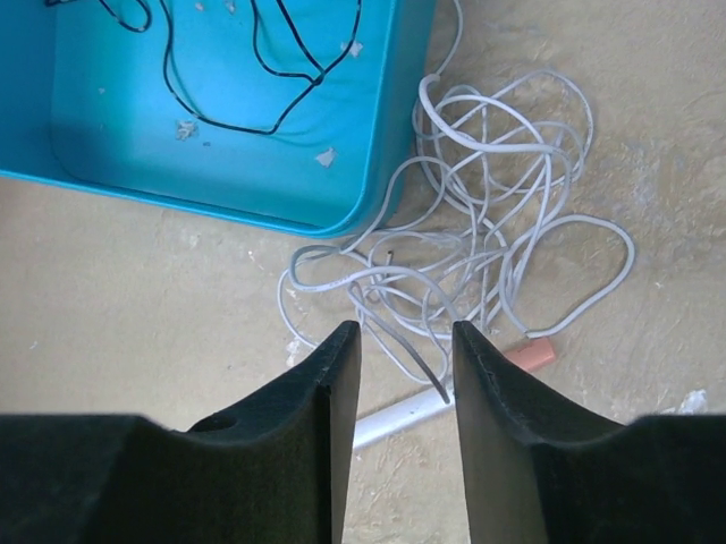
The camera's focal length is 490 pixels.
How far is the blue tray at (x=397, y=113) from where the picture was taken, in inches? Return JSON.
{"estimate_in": 7.4}
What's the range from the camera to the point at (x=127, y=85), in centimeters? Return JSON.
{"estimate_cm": 25.3}
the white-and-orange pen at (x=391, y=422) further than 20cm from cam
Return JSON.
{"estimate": true}
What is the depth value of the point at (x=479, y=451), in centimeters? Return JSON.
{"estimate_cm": 8.7}
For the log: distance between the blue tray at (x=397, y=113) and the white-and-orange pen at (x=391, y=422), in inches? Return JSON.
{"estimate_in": 5.6}
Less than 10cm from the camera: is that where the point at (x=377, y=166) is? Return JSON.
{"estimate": false}
